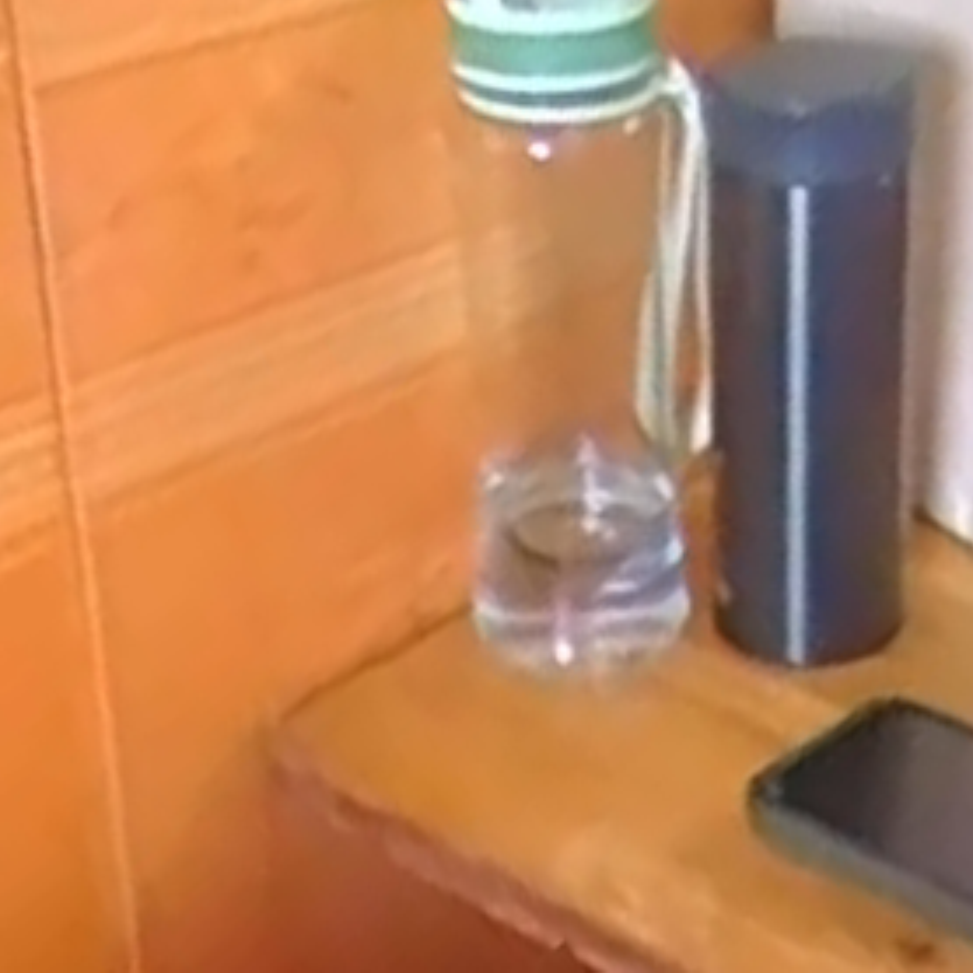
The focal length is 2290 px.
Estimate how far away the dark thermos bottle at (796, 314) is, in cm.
73.3
